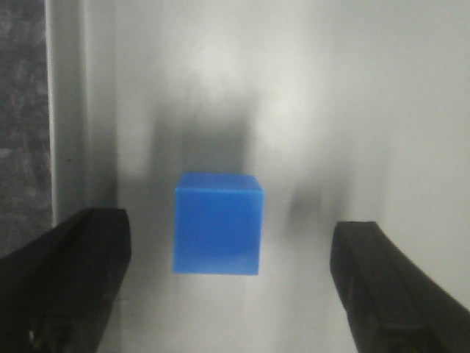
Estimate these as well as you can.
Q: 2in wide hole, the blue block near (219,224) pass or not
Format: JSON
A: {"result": true}
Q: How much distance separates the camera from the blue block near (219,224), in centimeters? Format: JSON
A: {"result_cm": 13.6}
